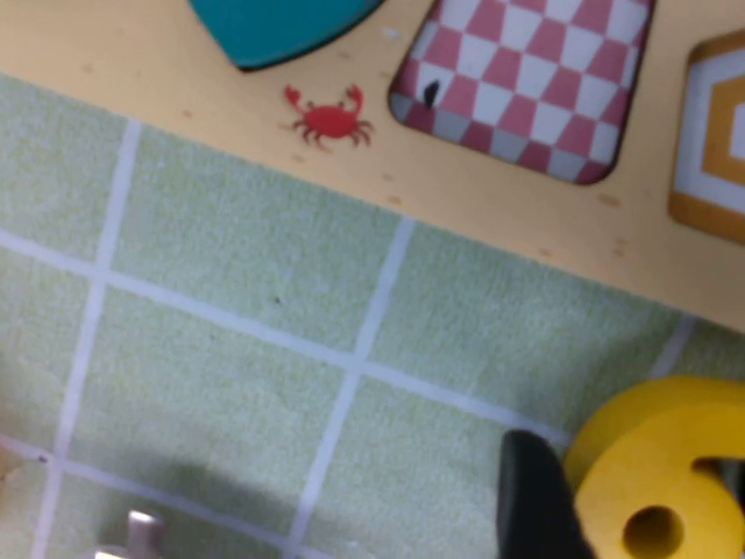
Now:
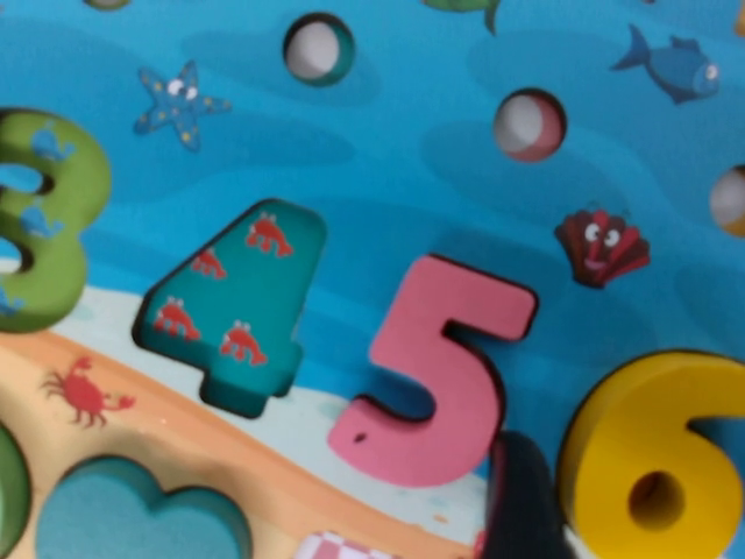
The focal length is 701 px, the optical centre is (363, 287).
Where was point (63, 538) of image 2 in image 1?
out of view
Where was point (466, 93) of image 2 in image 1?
out of view
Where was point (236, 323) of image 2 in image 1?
out of view
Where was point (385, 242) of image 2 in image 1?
out of view
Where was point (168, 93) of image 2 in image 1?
out of view
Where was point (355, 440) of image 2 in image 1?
out of view
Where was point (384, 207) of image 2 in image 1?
out of view
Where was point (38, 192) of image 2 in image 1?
out of view
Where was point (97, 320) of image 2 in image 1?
out of view
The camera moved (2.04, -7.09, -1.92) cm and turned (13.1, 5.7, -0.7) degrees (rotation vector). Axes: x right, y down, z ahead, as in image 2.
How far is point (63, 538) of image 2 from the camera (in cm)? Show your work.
Same point in image 1: out of view, so can't triangulate
Estimated depth: about 12.6 cm
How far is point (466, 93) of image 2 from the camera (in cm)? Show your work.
Same point in image 1: out of view, so can't triangulate
Estimated depth: about 12.8 cm
